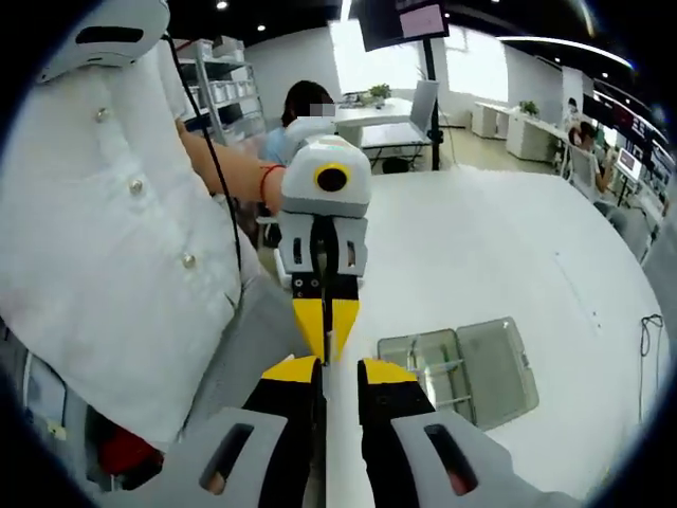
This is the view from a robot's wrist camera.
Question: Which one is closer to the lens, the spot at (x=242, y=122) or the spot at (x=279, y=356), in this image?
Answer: The spot at (x=279, y=356).

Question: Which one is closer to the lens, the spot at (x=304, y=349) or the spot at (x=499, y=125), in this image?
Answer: The spot at (x=304, y=349).

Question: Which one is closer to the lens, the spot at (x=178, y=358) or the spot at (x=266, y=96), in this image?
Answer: The spot at (x=178, y=358).

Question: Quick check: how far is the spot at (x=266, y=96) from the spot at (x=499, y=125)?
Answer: Around 4.732 m.

